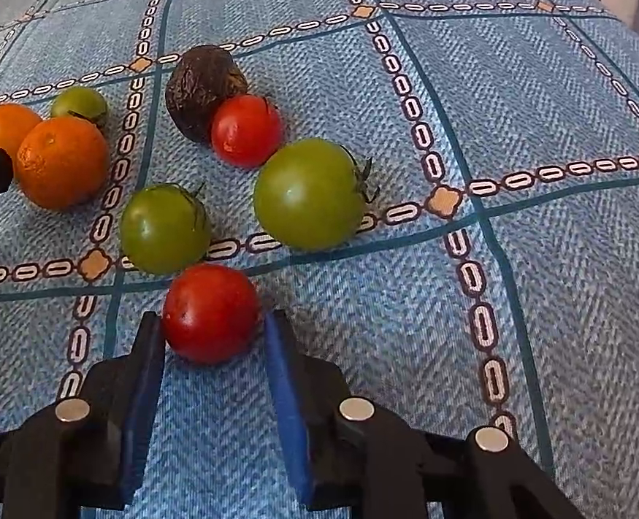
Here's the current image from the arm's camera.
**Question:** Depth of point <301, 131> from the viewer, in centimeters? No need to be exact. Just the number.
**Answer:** 18

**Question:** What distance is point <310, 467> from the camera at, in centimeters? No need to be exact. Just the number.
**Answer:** 7

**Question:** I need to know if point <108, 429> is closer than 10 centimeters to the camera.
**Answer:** Yes

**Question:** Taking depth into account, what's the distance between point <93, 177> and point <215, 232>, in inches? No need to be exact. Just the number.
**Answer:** 2

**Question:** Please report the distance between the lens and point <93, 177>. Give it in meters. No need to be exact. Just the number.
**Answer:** 0.16

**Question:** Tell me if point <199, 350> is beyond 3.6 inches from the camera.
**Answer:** Yes

